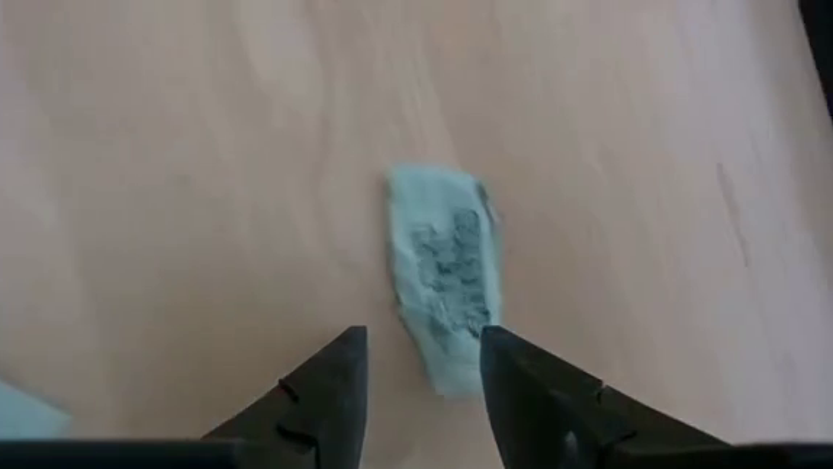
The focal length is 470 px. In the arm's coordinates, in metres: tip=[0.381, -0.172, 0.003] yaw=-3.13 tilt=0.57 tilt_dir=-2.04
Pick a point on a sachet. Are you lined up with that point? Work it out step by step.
Sachet: at (446, 273)
Spot straight below the gripper: (410, 343)
Gap right in the picture ≈ 0.009 m
Gap up in the picture ≈ 0.018 m
Picture right, in the arm's axes = (cos(yaw), sin(yaw)) = (cos(-3.13), sin(-3.13)) = (-1.000, -0.012)
Picture up, in the arm's axes = (-sin(yaw), cos(yaw)) = (0.012, -1.000)
Move = gap right × picture right + gap up × picture up = 0.009 × (-1.000, -0.012) + 0.018 × (0.012, -1.000) = (-0.009, -0.018) m
Target = tip + move = (0.381, -0.172) + (-0.009, -0.018) = (0.372, -0.190) m
Length of the move = √((-0.009)² + (-0.018)²) = 0.02012 m
Lined up (within 0.02 m)? 0.02012 ≥ 0.02, so no
